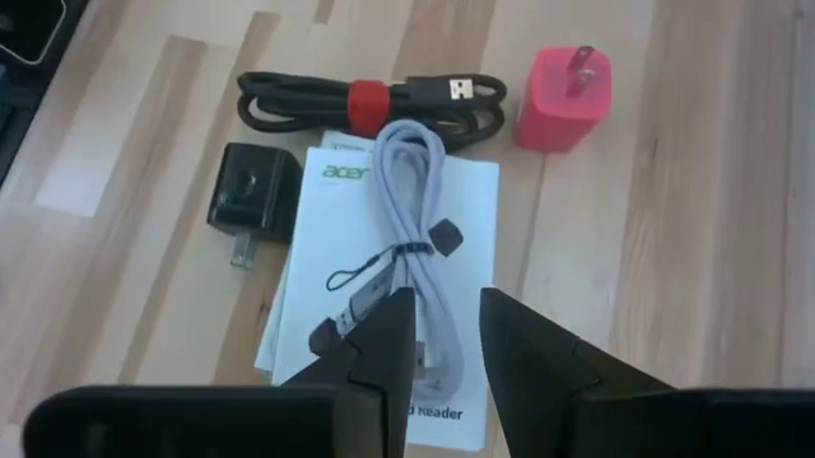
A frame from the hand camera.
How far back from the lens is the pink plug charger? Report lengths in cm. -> 18.1
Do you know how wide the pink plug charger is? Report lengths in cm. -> 3.6
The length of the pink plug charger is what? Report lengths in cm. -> 5.2
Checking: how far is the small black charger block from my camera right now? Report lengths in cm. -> 18.0
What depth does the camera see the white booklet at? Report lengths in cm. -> 17.1
